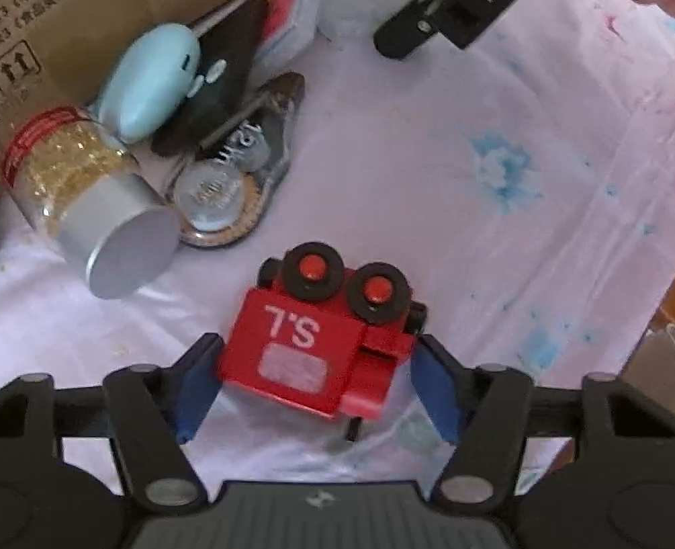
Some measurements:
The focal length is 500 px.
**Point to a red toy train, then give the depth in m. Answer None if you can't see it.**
(318, 345), 0.13 meters

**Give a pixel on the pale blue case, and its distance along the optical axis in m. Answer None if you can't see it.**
(154, 80), 0.17 meters

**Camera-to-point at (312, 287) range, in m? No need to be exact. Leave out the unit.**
0.14

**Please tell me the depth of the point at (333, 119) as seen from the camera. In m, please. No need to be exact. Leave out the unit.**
0.20

